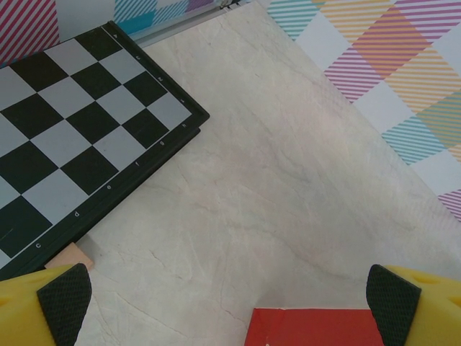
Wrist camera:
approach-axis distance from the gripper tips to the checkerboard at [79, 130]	21.9 centimeters
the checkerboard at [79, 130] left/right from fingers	Left by 15.5 centimeters
